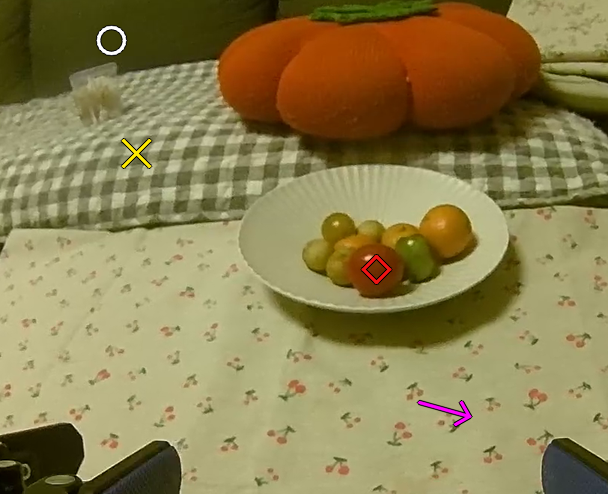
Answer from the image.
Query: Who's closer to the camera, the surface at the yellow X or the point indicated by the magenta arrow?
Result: point indicated by the magenta arrow
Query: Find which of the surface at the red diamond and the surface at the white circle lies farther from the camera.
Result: surface at the white circle
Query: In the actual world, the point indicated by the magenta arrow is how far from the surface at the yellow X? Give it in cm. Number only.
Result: 44.7
